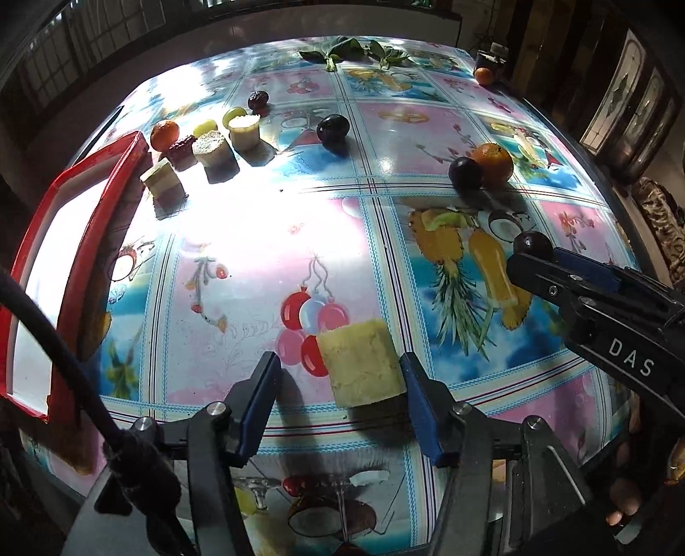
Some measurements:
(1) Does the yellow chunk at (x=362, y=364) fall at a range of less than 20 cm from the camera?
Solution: yes
